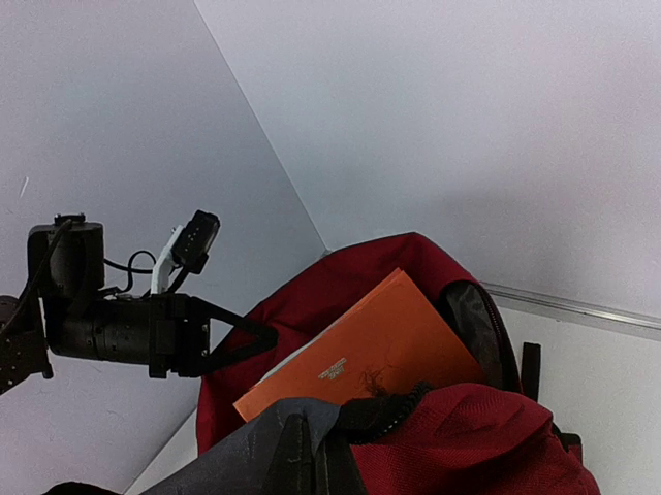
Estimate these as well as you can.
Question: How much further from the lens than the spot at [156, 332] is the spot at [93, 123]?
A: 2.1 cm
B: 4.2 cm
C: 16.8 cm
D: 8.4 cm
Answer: C: 16.8 cm

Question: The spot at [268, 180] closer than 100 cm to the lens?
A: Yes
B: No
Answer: A: Yes

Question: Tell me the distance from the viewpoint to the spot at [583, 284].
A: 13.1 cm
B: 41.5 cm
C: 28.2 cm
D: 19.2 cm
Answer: B: 41.5 cm

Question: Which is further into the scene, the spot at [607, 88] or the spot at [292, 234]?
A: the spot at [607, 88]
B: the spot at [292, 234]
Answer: B: the spot at [292, 234]

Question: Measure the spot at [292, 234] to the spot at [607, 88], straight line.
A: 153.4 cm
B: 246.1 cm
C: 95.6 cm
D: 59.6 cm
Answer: D: 59.6 cm

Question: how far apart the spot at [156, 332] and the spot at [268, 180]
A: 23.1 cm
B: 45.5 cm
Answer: B: 45.5 cm

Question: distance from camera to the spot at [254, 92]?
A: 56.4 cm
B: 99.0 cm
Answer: A: 56.4 cm

